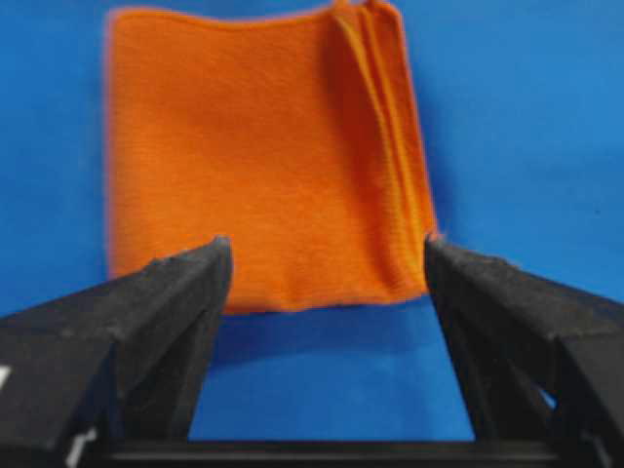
(1) the blue sheet located at [526, 97] further than 40 centimeters from cam
Solution: no
(2) Guess how far the towel located at [264, 157] is from the lens. Reply in plain English.
Solution: Somewhere near 28.4 centimeters.
(3) Not the pixel distance, the real one: how far is the blue sheet located at [526, 97] from the point at [390, 45]? Reply in plain English.
Solution: I'd say 7.0 centimeters.
